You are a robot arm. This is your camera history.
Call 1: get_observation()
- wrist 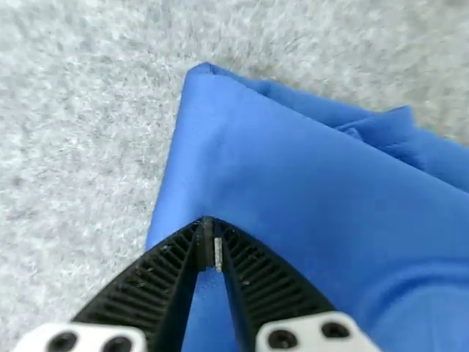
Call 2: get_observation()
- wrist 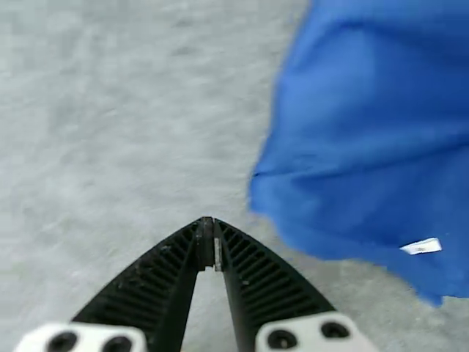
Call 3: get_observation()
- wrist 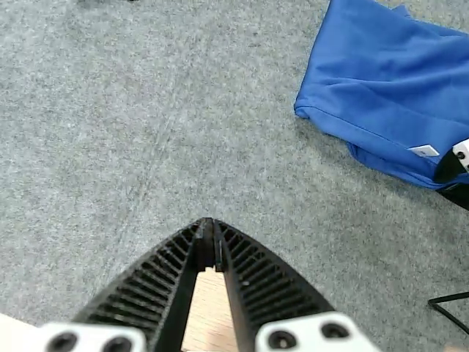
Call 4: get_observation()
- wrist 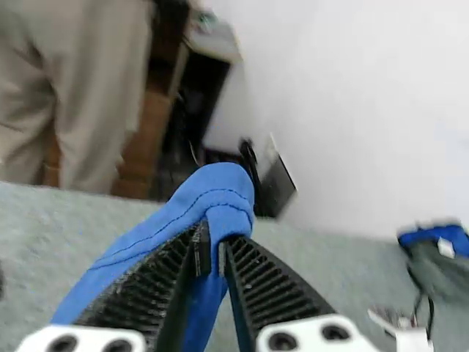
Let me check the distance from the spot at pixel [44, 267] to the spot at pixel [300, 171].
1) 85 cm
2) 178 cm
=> 1
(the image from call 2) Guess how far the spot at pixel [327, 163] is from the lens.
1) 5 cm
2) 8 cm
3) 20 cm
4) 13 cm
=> 3
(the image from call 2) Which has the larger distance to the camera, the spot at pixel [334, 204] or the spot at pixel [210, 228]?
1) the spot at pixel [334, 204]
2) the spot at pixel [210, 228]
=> 1
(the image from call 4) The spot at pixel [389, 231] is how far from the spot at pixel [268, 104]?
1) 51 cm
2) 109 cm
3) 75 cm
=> 3
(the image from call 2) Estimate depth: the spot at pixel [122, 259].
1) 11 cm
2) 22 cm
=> 2
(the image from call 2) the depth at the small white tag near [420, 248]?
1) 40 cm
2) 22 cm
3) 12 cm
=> 2
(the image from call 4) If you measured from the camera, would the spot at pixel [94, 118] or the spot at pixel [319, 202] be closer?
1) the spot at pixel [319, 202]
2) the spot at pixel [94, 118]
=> 2
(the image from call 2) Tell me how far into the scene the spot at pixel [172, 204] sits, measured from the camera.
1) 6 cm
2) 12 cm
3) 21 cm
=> 3
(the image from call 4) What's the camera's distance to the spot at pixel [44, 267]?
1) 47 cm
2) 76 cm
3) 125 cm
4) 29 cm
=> 1
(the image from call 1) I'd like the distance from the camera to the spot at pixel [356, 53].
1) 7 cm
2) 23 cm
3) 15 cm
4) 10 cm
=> 3
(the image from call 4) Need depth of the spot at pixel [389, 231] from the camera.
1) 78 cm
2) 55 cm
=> 1
